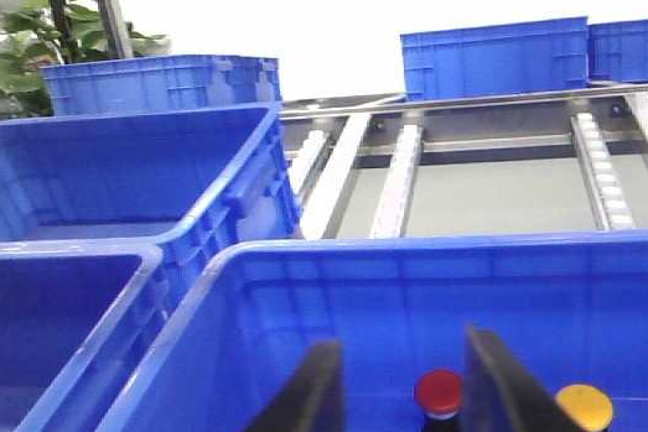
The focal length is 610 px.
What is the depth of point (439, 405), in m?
0.438
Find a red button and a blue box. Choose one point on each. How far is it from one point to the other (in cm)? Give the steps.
Red button: pixel (439, 388), depth ≈ 44.8 cm
Blue box: pixel (535, 55), depth ≈ 143.9 cm
Offset across the image ≈ 58.7 cm
Depth offset = 143.9 - 44.8 = 99.1 cm
Distance = √(offset across the image² + depth offset²) = √(58.7² + 99.1²) = 115.2 cm
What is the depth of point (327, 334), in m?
0.515
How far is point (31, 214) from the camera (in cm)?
89.9
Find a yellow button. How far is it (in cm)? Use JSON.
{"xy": [590, 407], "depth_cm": 41.4}
